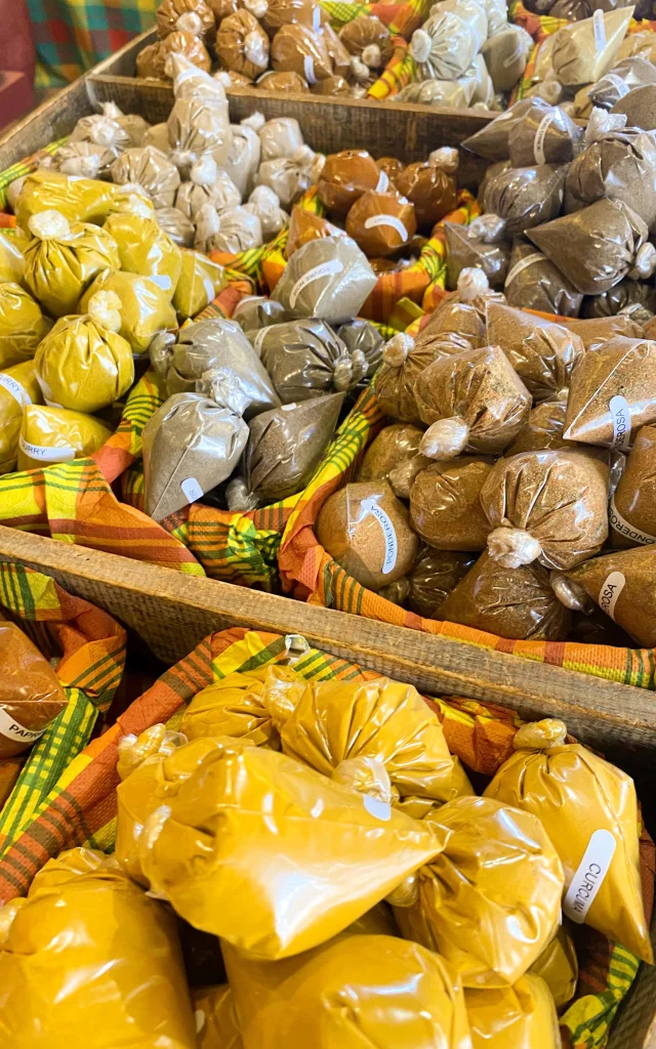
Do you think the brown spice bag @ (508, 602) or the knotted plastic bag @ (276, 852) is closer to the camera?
knotted plastic bag
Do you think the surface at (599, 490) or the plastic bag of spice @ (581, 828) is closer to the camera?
plastic bag of spice @ (581, 828)
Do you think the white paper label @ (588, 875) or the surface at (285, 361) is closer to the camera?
white paper label @ (588, 875)
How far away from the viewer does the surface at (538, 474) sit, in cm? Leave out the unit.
47
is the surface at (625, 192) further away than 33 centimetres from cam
Yes
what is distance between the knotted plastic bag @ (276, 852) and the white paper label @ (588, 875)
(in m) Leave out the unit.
0.16
